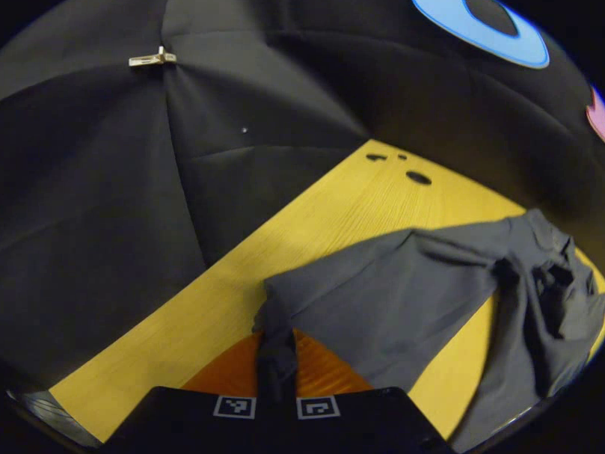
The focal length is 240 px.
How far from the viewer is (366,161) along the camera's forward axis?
0.475m

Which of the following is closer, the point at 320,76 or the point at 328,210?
the point at 328,210

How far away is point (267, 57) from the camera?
1.287ft

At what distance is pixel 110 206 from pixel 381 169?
1.871 ft

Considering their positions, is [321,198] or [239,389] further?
[321,198]

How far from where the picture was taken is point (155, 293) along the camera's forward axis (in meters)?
0.537

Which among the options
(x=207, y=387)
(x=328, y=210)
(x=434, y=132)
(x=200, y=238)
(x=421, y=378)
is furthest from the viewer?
(x=200, y=238)

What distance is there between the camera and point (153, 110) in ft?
1.210

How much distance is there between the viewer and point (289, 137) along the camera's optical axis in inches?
21.05

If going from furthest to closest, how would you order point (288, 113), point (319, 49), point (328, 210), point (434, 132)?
point (288, 113), point (434, 132), point (319, 49), point (328, 210)

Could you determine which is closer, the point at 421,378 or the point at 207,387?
the point at 207,387

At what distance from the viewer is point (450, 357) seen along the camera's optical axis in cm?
15.5

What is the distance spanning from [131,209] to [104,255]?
141 mm

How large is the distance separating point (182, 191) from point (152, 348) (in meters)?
0.446

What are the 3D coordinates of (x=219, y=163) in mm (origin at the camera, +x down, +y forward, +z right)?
(-171, 520, -192)

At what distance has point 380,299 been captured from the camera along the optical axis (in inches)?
7.40

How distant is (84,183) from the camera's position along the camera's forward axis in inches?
12.67

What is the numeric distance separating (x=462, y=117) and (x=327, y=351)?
514 mm

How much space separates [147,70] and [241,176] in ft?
1.227

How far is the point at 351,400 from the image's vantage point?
6.3 cm

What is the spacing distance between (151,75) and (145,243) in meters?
0.434

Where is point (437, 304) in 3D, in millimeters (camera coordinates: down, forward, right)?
(83, 193, 131)

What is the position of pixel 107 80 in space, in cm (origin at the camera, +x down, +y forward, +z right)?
(-32.7, 25.5, -36.3)
